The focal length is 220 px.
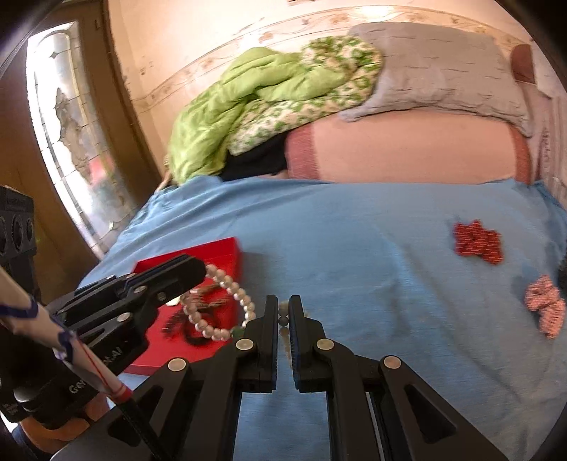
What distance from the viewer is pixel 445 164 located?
0.415 m

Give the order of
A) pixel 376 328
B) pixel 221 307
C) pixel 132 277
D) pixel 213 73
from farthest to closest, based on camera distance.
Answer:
pixel 213 73, pixel 221 307, pixel 376 328, pixel 132 277

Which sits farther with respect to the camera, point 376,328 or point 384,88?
point 384,88

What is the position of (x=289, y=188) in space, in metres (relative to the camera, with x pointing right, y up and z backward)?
(0.027, 0.151, -0.572)

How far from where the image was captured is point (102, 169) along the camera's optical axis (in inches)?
30.55

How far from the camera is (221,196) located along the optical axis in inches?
22.59

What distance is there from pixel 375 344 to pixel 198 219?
492 mm

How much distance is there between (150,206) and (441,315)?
897mm

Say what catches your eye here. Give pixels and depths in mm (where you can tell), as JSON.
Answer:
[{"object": "red tray", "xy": [227, 250], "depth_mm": 393}, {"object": "bracelet", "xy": [227, 305]}]

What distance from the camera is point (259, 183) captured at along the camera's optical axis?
1.946 ft

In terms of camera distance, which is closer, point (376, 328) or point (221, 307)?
point (376, 328)

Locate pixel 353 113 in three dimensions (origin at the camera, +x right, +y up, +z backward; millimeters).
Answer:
(193, 345, -473)

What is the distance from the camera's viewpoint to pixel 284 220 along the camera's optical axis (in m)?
0.453

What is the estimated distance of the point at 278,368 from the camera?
0.689 ft

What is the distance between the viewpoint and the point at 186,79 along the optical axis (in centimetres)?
76.6

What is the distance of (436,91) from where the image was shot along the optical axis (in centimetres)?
34.0

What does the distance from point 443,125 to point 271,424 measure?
2.259ft

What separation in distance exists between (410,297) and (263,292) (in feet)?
0.665
